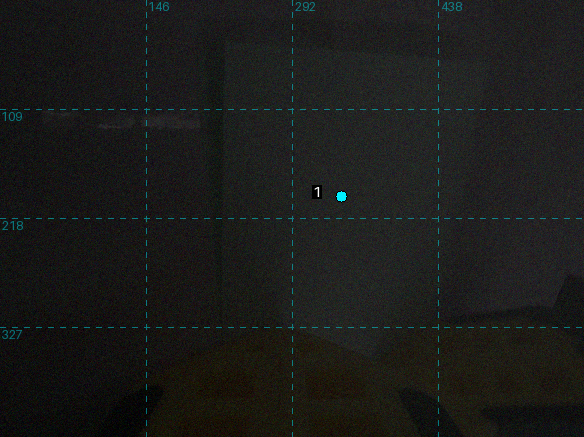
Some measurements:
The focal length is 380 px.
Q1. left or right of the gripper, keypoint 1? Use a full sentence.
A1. In this image, keypoint 1 sits on the gripper's right.

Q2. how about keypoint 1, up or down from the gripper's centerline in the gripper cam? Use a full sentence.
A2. As shown by the wrist cam, the gripper reaches keypoint 1 in aim by moving up.

